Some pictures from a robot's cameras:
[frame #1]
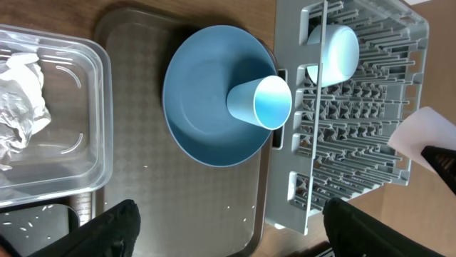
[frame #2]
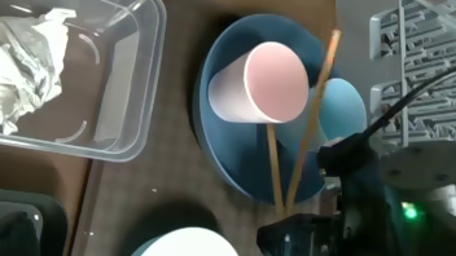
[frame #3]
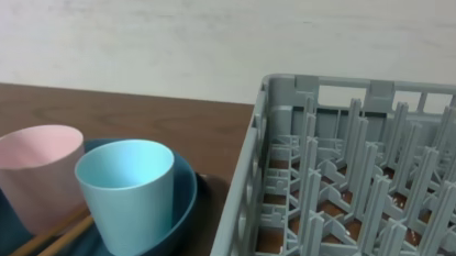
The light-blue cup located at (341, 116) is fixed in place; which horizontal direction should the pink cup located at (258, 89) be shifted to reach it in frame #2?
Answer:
right
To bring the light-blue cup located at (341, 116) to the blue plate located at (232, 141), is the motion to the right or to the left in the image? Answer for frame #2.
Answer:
left
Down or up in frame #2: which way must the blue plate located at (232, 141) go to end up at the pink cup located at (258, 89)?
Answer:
up
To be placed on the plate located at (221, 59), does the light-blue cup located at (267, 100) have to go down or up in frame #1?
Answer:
up
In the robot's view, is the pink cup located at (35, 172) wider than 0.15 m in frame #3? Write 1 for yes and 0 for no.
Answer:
0
